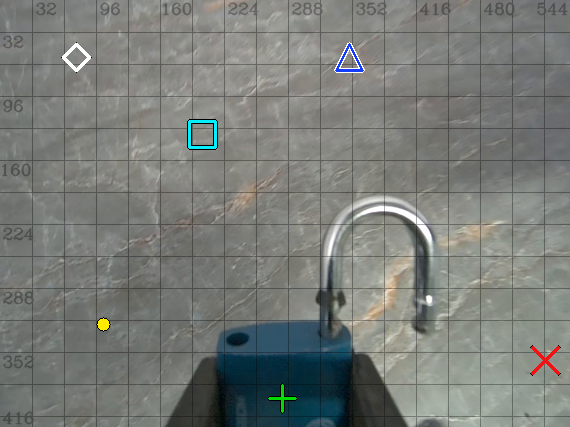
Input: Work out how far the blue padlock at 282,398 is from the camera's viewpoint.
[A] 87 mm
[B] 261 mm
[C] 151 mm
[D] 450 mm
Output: [A] 87 mm
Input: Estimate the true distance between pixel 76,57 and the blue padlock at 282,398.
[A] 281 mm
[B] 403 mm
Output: [A] 281 mm
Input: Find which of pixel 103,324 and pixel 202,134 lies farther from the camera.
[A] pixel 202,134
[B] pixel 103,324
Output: [A] pixel 202,134
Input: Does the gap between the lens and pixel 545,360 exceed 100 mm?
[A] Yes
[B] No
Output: [A] Yes
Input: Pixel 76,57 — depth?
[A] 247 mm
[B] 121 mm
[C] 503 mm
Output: [A] 247 mm
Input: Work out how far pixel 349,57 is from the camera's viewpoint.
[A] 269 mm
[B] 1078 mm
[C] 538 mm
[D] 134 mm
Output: [A] 269 mm
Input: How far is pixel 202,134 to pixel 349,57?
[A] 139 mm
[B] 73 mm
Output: [A] 139 mm
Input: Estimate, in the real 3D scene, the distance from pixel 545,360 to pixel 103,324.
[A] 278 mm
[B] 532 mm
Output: [A] 278 mm
